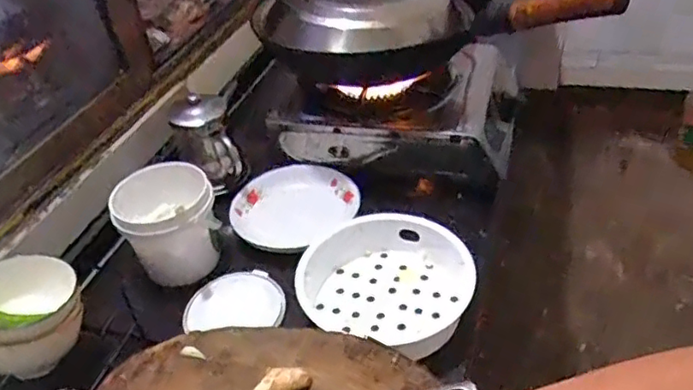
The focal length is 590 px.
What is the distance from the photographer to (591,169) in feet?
6.261

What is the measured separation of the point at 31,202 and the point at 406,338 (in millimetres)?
520

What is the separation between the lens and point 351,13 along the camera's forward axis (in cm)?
80.2

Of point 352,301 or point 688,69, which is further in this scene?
point 688,69

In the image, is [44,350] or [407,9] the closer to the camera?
[44,350]

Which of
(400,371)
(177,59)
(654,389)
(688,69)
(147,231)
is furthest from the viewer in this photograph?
(688,69)

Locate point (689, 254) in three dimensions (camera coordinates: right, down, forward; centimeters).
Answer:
(110.2, 19.1, 190.7)

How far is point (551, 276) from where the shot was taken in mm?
1806

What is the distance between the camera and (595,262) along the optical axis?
5.865ft

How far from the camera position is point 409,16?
81.5cm

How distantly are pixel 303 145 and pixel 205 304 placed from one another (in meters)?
0.288

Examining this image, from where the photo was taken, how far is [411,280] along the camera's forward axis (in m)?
0.763

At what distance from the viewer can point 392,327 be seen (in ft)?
2.328

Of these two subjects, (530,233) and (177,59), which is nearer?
(177,59)

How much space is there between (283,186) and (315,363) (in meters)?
0.362

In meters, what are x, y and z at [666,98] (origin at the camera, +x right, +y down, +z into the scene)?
(1.040, -0.313, 1.931)

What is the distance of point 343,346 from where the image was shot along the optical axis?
60.8cm

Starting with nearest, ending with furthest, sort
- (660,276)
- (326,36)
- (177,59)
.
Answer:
(326,36)
(177,59)
(660,276)

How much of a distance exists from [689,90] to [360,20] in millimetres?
1549

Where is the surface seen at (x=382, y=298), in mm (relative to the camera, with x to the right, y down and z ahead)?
(45, 131, 746)

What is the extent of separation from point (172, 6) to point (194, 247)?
657mm

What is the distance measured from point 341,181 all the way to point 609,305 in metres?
1.214

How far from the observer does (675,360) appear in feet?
1.157
